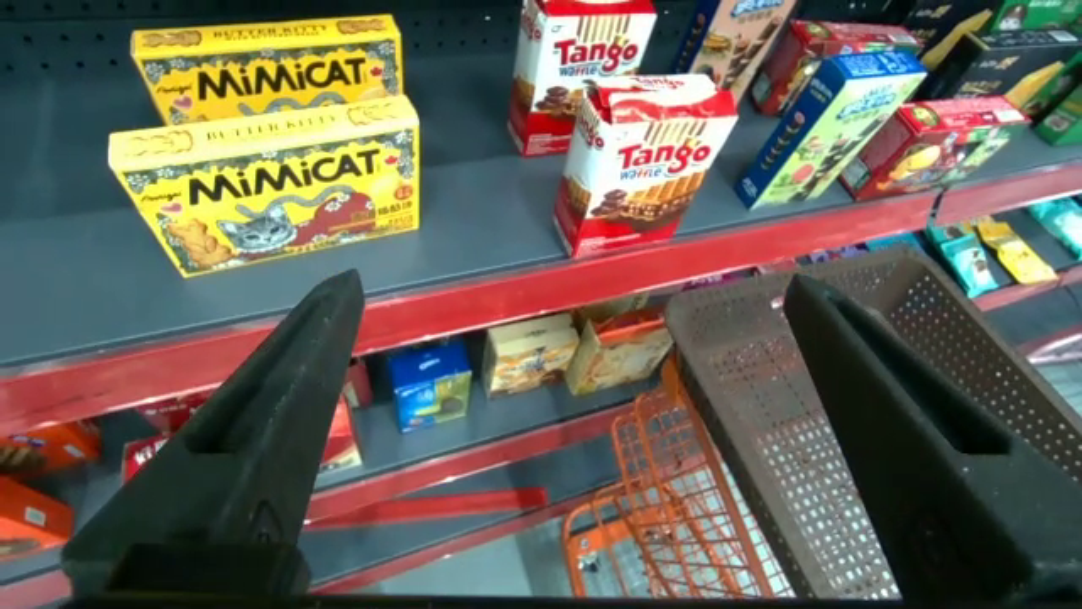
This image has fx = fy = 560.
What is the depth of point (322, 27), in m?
0.40
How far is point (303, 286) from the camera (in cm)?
40.4
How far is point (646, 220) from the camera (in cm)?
45.0
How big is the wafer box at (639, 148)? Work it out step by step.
Real size ≈ 15.0 cm
Endpoints: (581, 254), (679, 76)
Apparent size = sqrt((679 - 581)^2 + (254 - 76)^2) = 203 px
